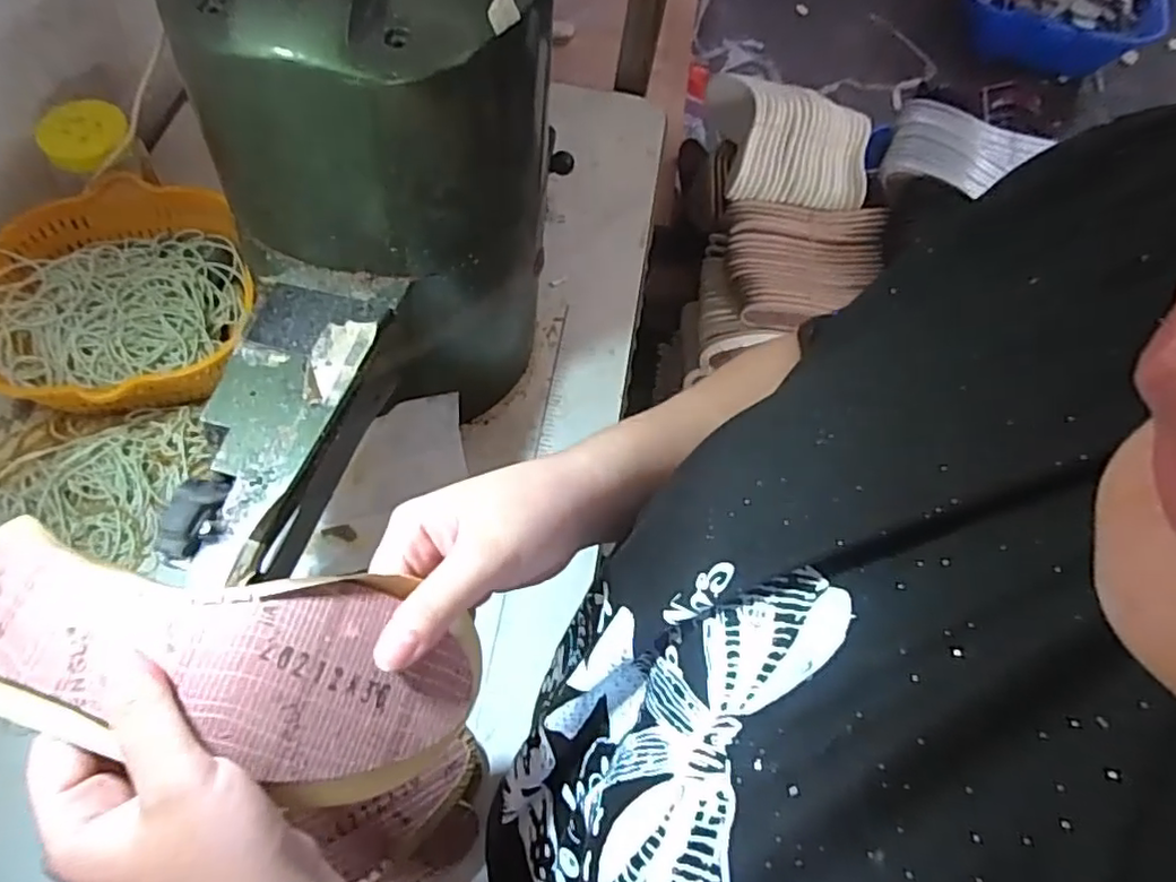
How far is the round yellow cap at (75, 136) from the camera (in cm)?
58.1
